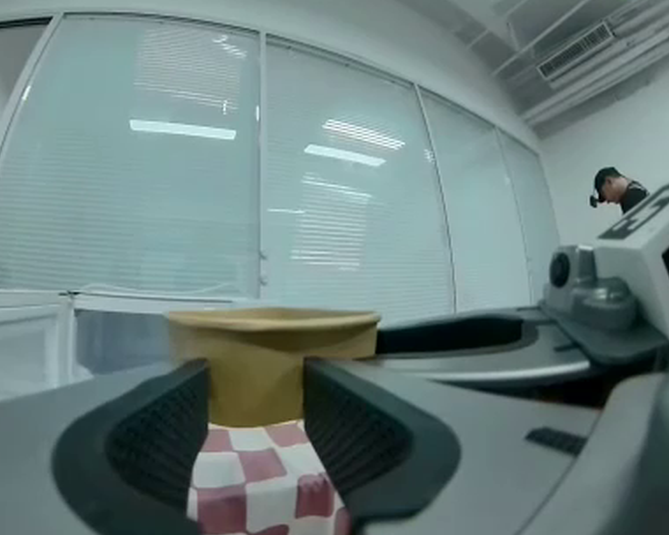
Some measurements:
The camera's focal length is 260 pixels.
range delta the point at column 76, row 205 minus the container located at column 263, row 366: 492 millimetres
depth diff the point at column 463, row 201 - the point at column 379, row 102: 282 millimetres
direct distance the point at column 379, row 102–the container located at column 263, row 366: 1629 millimetres
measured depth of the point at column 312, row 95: 1151 millimetres
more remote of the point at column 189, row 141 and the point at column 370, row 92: the point at column 370, row 92
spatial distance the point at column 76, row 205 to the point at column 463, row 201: 2010 millimetres
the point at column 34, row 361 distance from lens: 246 millimetres
